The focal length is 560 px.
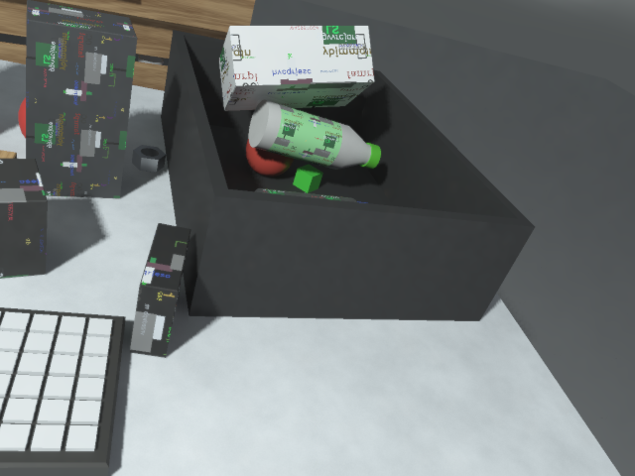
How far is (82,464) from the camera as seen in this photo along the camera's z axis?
0.33 m

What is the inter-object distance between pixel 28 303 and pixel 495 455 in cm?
38.3

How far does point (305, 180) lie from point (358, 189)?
0.290ft

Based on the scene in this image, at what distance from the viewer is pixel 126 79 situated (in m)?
0.52

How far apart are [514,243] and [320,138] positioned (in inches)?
9.51

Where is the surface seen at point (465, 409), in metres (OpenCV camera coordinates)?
(0.125, 0.144, 0.477)

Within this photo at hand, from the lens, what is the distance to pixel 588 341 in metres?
1.74

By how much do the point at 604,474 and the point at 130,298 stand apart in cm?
41.4

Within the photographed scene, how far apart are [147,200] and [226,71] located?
166mm

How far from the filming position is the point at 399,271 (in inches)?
20.10

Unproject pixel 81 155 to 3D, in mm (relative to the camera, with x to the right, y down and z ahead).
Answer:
(-229, -81, 542)

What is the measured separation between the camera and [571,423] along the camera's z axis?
19.65 inches

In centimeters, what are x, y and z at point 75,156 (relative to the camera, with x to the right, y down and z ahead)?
(-23.4, -7.9, 54.0)

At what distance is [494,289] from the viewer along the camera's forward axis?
22.17 inches

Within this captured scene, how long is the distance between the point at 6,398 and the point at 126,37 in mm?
314

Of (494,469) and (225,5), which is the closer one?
(494,469)

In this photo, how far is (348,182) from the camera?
0.76 metres

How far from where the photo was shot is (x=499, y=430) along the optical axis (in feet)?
1.53

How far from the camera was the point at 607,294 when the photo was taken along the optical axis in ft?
6.66
